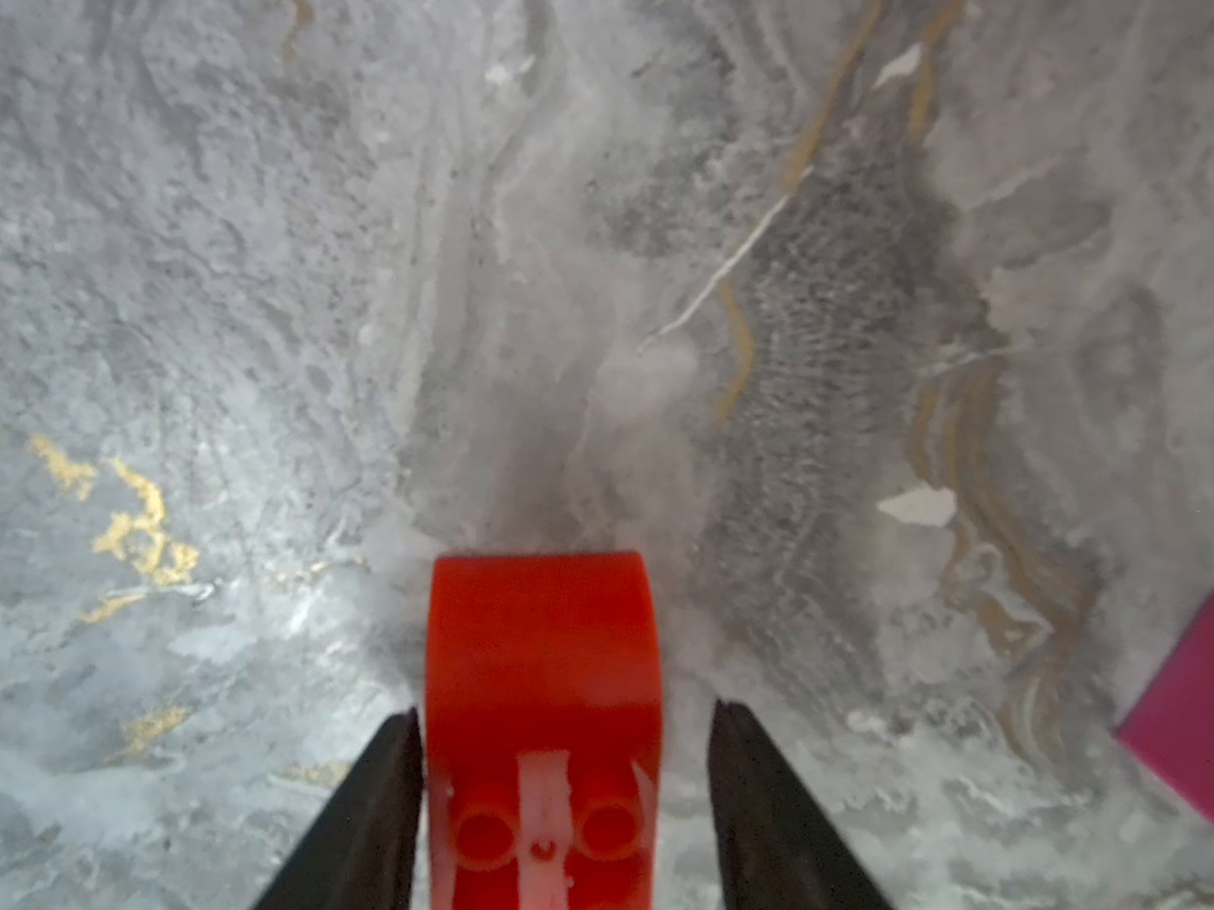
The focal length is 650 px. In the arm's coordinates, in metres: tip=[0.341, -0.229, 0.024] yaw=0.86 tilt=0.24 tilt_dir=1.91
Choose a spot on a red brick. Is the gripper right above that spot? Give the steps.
Red brick: at (543, 717)
Spot straight below the gripper: (567, 736)
Gap right in the picture ~ -0.005 m
Gap up in the picture ~ 0.013 m
Picture right, in the arm's axes = (cos(yaw), sin(yaw)) = (cos(0.86), sin(0.86)) = (0.652, 0.758)
Picture up, in the arm's axes = (-sin(yaw), cos(yaw)) = (-0.758, 0.652)
Move = gap right * picture right + gap up * picture up = -0.005 * (0.652, 0.758) + 0.013 * (-0.758, 0.652) = (-0.013, 0.005) m
New position = tip + move = (0.341, -0.229) + (-0.013, 0.005) = (0.328, -0.224) m
Distance to move = sqrt((-0.013)**2 + 0.005**2) = 0.014 m
Lined up (within 0.02 m)? 0.014 < 0.02, so yes
